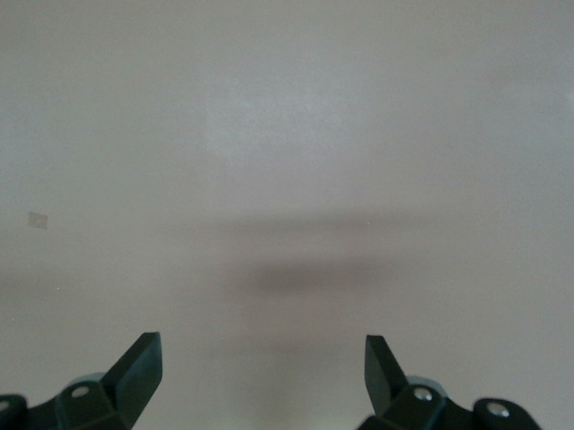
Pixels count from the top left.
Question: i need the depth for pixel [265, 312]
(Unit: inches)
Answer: 22.7

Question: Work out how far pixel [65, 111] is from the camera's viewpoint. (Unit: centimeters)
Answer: 53.0

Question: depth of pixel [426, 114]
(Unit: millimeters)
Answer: 527

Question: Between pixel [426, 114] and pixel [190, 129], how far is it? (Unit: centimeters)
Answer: 36.1

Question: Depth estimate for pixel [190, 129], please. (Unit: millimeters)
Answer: 532

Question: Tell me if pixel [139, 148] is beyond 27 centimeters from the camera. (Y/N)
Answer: Y.

